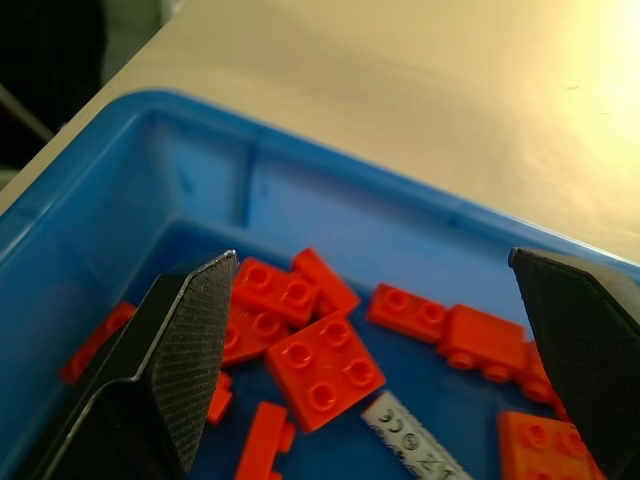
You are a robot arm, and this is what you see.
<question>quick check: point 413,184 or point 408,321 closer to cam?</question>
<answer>Should be point 413,184.</answer>
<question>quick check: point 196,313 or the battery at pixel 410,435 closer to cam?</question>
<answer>Should be point 196,313.</answer>
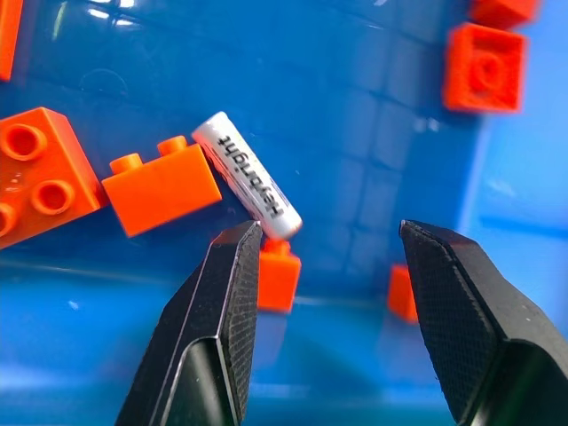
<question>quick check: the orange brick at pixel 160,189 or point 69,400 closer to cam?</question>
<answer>Should be point 69,400.</answer>
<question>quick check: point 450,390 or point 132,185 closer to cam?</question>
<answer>Should be point 450,390.</answer>
